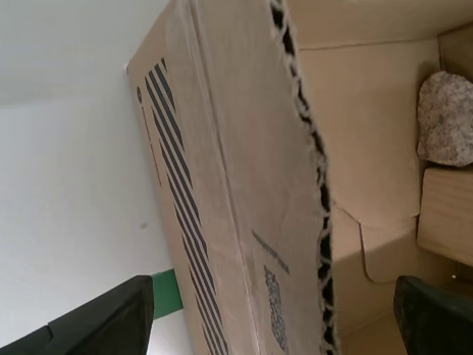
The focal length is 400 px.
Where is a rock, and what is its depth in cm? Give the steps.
Location: (455, 111)
Edge pixels: (450, 164), (459, 75)
Size in pixels = sqrt((459 - 450)**2 + (164 - 75)**2) = 89 px
True size ~ 6.1 cm
Depth = focal length * true size / size in pixels = 400 * 6.1 / 89 = 27.4 cm
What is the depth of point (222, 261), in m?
0.145
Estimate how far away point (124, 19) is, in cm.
20.8
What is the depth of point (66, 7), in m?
0.197
